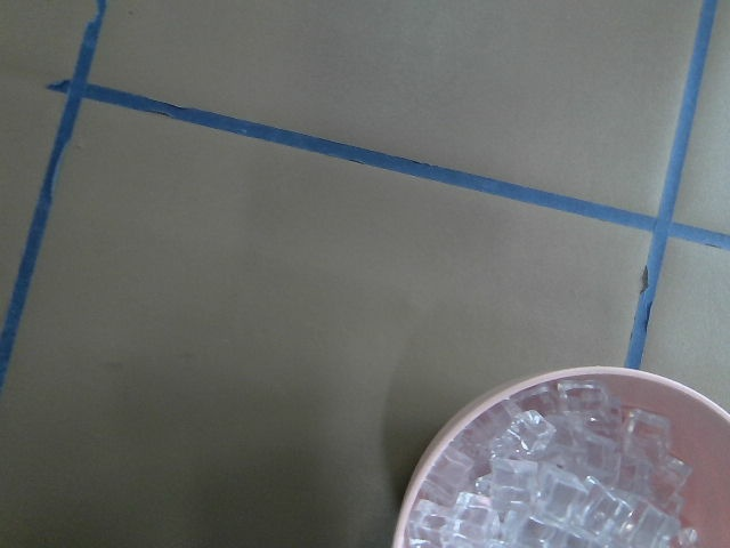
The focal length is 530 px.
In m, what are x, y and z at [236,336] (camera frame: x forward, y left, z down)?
(0.349, 0.086, 0.042)

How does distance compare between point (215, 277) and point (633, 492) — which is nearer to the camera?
point (633, 492)

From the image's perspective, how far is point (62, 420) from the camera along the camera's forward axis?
0.343m

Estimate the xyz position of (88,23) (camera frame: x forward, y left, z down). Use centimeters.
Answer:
(35.2, 18.6, -16.7)

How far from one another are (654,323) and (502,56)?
0.686 ft

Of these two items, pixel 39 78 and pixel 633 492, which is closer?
pixel 633 492

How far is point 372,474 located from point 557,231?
204 millimetres

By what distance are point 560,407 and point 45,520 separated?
0.333 meters

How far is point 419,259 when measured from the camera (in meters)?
0.354

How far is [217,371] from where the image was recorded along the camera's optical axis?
34.8cm

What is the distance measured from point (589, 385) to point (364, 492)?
6.23 inches

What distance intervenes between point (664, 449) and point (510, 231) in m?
0.159

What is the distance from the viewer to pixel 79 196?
0.348 m

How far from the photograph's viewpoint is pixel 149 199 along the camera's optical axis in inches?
13.77

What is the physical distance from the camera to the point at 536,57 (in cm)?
36.1

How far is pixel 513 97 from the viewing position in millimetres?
360

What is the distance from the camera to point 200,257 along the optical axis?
35.0cm

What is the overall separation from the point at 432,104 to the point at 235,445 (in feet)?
0.862

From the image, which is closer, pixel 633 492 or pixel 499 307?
pixel 633 492

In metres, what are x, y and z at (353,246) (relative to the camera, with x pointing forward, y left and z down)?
(0.353, 0.009, -0.018)

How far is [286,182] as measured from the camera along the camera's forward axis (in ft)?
1.159
